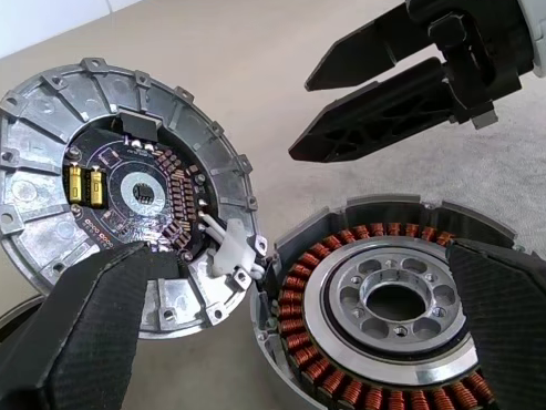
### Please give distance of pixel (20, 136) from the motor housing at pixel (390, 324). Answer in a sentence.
The real-world distance between pixel (20, 136) and the motor housing at pixel (390, 324) is approximately 11.1 centimeters.

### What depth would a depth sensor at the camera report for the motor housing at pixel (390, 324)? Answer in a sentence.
Relative to the camera, the motor housing at pixel (390, 324) sits at a depth of 12.6 centimeters.

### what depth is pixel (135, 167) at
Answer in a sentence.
The camera is separated from pixel (135, 167) by 12.8 centimeters.

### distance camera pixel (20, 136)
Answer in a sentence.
The depth of pixel (20, 136) is 10.3 centimeters.

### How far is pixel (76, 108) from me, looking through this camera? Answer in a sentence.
Along the camera's viewing axis, pixel (76, 108) is 11.6 centimeters out.

